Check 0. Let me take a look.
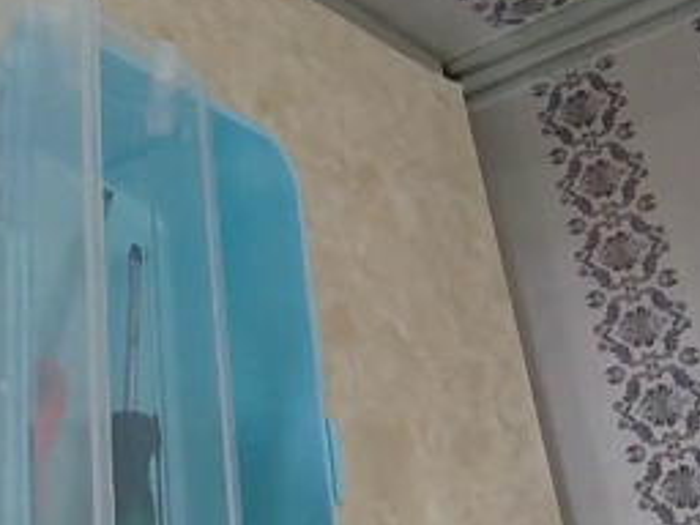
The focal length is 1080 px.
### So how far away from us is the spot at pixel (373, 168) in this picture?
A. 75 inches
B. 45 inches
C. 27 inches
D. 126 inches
C.

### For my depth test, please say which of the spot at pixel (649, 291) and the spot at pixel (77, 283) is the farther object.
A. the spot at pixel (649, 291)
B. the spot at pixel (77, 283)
A.

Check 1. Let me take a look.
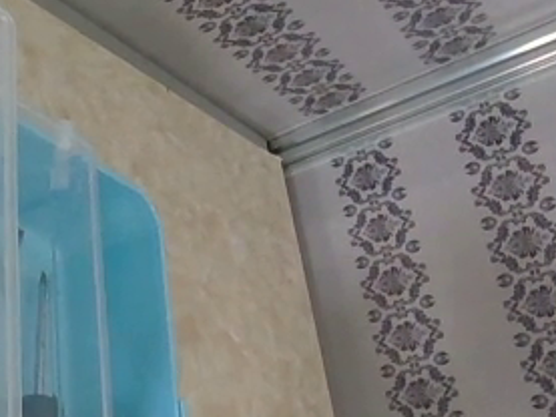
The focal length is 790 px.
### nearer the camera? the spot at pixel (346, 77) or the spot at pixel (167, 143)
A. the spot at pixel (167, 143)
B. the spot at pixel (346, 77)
A.

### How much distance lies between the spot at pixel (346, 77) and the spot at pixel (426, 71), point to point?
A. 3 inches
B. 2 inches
A.

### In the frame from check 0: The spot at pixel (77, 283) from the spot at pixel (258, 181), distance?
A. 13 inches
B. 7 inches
B.

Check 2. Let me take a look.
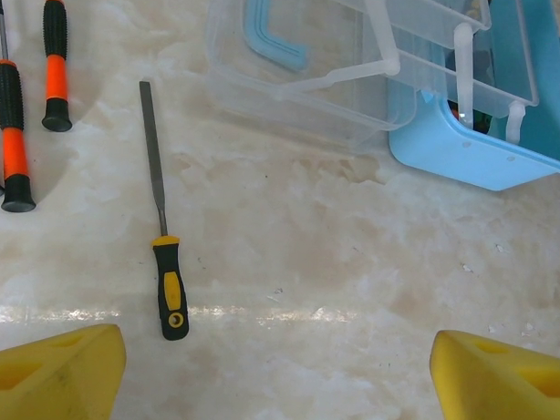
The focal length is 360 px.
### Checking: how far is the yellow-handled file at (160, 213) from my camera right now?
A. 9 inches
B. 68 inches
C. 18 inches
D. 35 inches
A.

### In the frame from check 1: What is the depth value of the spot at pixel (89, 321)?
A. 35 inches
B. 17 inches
B.

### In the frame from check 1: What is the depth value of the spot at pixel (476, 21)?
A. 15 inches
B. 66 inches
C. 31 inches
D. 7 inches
C.

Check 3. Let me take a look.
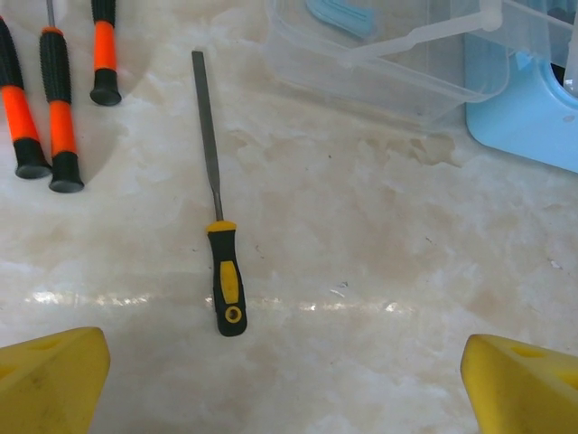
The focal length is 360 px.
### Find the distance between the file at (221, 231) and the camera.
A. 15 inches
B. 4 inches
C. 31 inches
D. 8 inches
D.

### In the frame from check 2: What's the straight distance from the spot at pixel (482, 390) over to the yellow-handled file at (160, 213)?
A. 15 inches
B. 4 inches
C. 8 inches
C.

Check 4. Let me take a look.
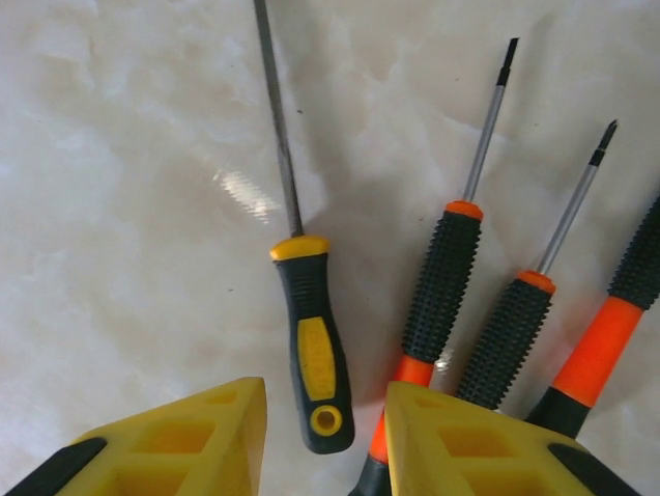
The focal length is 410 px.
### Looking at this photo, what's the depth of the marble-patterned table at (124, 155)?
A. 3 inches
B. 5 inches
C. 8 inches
B.

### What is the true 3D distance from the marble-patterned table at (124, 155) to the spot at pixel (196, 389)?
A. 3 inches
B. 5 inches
A.

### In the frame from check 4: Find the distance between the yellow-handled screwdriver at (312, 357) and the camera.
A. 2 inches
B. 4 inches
B.

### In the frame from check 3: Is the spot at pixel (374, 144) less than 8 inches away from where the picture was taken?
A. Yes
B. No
B.

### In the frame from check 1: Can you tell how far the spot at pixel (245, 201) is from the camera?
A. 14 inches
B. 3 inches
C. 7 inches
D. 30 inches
D.

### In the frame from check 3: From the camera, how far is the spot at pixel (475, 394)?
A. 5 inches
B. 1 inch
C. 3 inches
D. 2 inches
C.

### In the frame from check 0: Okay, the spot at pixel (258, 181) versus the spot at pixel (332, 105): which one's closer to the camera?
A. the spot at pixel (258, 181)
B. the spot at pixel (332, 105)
A.

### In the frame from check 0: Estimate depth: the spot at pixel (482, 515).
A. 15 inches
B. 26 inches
B.

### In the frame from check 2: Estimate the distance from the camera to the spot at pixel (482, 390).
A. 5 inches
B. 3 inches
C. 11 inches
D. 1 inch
B.

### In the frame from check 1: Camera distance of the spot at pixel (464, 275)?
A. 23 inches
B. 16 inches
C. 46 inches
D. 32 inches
D.

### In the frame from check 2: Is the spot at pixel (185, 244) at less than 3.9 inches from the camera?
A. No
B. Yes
A.

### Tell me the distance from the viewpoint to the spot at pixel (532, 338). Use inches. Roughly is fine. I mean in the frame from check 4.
5 inches

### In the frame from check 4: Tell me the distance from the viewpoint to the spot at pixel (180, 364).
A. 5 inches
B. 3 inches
A.

